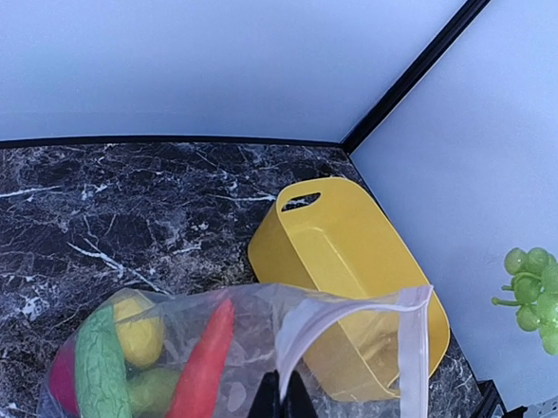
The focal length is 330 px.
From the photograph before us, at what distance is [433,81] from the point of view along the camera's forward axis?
68.1 centimetres

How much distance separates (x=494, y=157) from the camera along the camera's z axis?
59.3cm

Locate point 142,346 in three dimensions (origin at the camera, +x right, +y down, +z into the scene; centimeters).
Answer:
(-11.3, 11.4, 23.7)

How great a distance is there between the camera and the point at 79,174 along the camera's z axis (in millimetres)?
399

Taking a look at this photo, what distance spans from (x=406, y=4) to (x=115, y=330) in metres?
0.690

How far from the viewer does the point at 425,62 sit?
66.4 centimetres

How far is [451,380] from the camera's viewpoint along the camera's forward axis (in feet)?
1.740

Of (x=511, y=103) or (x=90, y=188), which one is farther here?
(x=511, y=103)

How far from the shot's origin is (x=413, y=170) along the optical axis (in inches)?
29.63

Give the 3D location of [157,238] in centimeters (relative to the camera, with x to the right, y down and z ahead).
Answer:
(-16.2, 3.9, 41.3)

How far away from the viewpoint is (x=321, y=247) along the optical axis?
549 millimetres

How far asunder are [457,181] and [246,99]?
497mm

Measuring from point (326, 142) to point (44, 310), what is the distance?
72.4 cm

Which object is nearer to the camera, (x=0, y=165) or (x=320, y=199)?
(x=0, y=165)

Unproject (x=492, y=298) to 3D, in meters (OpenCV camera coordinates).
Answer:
(0.486, 0.201, 0.610)

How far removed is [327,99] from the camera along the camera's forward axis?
0.679 meters

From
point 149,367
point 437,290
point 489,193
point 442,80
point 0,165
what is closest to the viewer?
point 149,367

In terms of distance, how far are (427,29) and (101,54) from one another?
64.9 cm

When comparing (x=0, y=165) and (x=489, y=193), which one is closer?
(x=0, y=165)

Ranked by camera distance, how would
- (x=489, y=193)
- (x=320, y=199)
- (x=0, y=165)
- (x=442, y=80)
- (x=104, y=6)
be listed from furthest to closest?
1. (x=442, y=80)
2. (x=489, y=193)
3. (x=320, y=199)
4. (x=0, y=165)
5. (x=104, y=6)

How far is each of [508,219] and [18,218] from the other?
859 millimetres

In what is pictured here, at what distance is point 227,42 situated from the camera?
0.449 meters

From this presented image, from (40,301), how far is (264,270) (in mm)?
284
